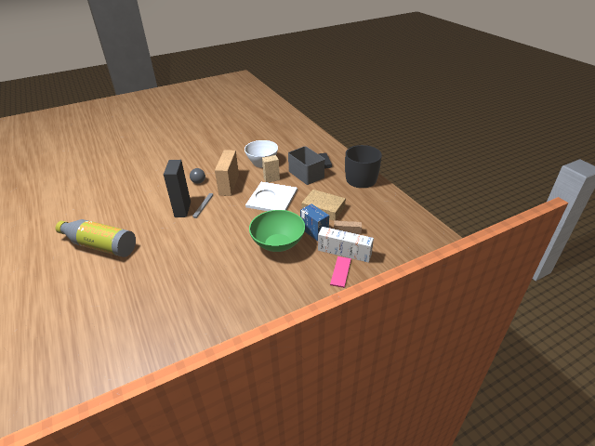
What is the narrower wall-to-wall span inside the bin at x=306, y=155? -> approx. 0.060 metres
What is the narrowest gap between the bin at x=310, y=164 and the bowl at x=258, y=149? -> approx. 0.042 metres
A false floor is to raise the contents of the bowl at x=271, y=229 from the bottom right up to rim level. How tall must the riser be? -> approx. 0.046 metres
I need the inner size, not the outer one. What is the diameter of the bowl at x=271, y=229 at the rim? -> approx. 0.119 metres
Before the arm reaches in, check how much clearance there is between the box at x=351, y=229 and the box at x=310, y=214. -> approx. 0.013 metres
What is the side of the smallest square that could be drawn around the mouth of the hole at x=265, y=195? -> approx. 0.052 metres
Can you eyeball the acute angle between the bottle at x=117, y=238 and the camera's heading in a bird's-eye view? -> approx. 69 deg
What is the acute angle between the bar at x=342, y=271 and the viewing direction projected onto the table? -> approx. 16 deg
